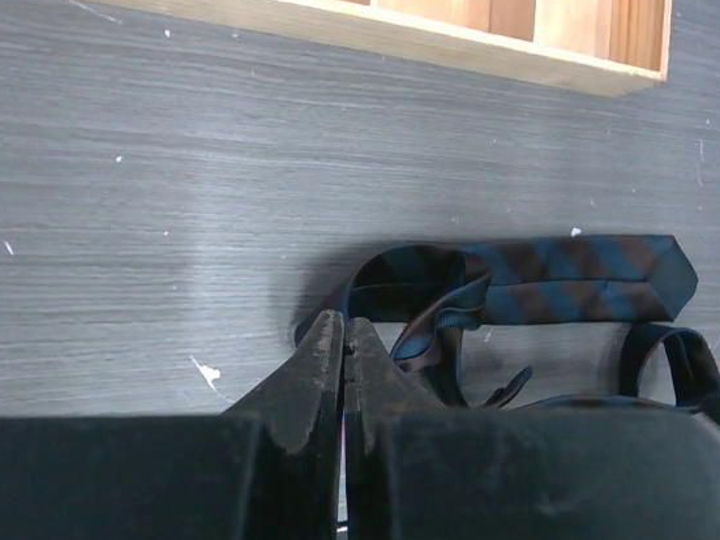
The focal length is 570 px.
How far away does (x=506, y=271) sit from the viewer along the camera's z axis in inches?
15.05

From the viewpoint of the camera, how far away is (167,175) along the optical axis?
30.2cm

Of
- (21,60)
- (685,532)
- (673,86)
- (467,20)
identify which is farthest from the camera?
(673,86)

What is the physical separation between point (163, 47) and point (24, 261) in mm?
132

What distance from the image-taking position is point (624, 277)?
44.0 cm

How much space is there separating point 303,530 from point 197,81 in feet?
0.948

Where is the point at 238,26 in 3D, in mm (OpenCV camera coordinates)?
(-68, -136, 310)

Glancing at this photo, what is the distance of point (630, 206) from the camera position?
0.441 metres

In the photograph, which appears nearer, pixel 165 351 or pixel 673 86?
pixel 165 351

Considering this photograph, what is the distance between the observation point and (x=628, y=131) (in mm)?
434

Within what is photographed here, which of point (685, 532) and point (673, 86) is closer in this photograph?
point (685, 532)

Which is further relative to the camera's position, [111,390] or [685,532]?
[111,390]

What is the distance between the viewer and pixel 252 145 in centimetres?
31.9

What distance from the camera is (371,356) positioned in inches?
4.31

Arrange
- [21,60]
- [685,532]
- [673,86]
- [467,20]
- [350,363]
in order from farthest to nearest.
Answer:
1. [673,86]
2. [467,20]
3. [21,60]
4. [350,363]
5. [685,532]

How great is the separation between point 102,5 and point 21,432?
30.9cm

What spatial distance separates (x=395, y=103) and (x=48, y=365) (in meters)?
0.248

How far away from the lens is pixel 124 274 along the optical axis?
29.7cm

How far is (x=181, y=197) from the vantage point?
30.5cm

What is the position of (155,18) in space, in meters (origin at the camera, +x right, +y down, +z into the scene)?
(-0.109, -0.133, 0.293)

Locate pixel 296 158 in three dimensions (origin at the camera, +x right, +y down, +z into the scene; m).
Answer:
(-0.037, -0.066, 0.330)

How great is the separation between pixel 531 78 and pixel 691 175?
7.29 inches

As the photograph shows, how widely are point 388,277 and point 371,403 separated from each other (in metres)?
0.260
